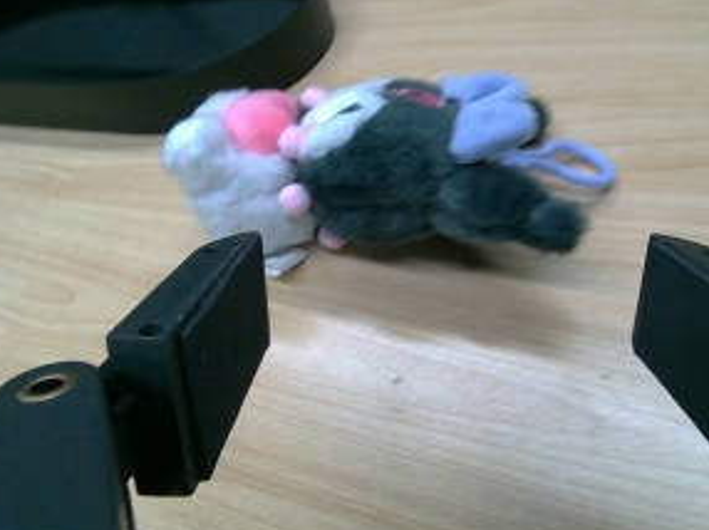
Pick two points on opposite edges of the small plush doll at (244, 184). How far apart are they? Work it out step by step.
True size ~ 3.6 cm
Opposite edges: (183, 192), (294, 178)
Size in the image = sqrt((294 - 183)**2 + (192 - 178)**2) = 112 px
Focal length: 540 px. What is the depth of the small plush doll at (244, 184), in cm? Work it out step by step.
Distance = focal length * true size / size in the image = 540 * 3.6 / 112 = 17.4 cm
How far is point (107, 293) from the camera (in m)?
0.20
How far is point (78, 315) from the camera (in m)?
0.20
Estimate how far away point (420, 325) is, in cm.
16.7
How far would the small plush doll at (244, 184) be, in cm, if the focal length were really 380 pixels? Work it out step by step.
Distance = focal length * true size / size in the image = 380 * 3.6 / 112 = 12.2 cm
